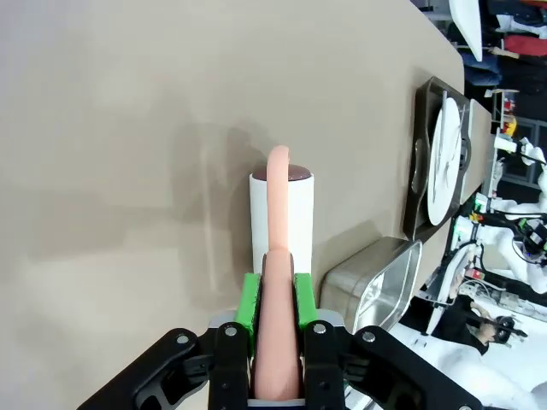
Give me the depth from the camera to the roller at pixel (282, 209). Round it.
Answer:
17 centimetres
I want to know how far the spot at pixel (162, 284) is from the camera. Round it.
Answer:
19 centimetres
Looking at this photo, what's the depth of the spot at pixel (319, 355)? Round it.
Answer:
9 centimetres
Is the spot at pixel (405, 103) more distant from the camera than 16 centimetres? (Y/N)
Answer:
Y
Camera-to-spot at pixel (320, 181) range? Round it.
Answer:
29 centimetres
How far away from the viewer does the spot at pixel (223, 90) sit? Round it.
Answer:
19 centimetres
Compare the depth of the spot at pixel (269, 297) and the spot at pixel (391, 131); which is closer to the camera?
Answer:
The spot at pixel (269, 297)
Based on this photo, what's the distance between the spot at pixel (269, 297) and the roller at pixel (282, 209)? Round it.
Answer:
6 centimetres
